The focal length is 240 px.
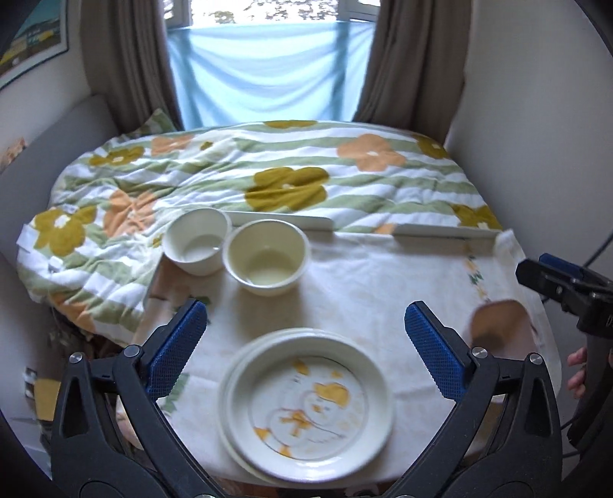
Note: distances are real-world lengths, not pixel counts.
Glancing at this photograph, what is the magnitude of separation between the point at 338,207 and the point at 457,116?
100.8 centimetres

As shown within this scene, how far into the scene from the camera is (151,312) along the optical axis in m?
0.271

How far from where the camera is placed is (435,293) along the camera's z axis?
12.78 inches

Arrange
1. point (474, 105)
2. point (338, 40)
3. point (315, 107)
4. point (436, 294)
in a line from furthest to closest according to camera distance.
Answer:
point (315, 107), point (338, 40), point (474, 105), point (436, 294)

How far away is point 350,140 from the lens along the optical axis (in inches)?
37.64

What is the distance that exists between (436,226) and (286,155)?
671mm

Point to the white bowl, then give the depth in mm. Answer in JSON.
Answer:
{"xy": [195, 239], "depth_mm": 373}

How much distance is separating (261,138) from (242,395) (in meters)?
0.971

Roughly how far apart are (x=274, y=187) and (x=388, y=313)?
57.1 cm

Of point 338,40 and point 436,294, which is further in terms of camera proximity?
point 338,40

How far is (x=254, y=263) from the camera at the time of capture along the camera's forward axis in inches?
13.41

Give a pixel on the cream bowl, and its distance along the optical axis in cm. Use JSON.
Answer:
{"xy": [267, 257], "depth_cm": 34.8}

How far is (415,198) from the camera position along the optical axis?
773mm

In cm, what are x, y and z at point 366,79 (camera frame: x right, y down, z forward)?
(31.1, -81.0, 100.7)

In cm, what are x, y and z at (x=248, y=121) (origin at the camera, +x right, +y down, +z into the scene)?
(-36.0, -70.1, 130.5)

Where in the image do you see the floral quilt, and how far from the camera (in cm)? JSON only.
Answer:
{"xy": [268, 172], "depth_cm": 79.8}

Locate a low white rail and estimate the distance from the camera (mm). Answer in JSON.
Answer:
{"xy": [306, 223], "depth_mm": 384}

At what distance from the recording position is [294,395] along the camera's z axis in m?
0.214

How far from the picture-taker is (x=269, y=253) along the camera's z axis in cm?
34.9

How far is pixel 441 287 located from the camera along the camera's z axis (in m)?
0.331

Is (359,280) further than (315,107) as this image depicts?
No
